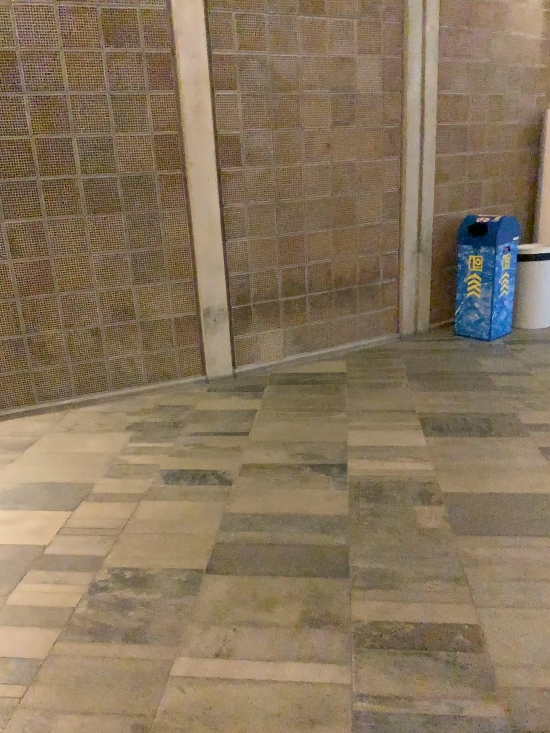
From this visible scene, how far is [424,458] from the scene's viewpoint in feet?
11.0

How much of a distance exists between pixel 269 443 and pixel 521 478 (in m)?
1.40

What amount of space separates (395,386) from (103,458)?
2088 mm

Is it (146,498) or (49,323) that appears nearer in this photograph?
(146,498)

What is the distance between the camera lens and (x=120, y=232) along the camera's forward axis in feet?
13.8

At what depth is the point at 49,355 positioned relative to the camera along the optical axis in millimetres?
4250

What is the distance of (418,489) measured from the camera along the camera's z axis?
3041mm

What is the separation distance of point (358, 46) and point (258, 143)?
1.12m

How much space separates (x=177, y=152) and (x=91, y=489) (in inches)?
92.3

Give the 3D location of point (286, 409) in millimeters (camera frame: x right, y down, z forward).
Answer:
(86, 346, 4117)

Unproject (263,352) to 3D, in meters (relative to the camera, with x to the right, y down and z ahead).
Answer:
(-0.08, -0.05, 4.94)

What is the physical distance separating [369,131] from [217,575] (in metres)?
3.75

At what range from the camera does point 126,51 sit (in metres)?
3.91

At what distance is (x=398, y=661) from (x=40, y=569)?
1.52 metres

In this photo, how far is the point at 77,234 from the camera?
13.5 feet

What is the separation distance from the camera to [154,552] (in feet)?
8.73

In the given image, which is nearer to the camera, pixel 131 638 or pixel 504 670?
pixel 504 670

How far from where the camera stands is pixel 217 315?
466 centimetres

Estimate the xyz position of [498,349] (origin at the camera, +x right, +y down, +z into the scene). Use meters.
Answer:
(1.83, -0.07, 4.94)

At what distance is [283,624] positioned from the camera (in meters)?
2.20

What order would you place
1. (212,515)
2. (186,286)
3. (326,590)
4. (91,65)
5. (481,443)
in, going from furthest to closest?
(186,286) > (91,65) > (481,443) > (212,515) > (326,590)

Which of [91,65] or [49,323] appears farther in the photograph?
[49,323]

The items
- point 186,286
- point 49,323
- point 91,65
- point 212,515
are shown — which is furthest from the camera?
point 186,286
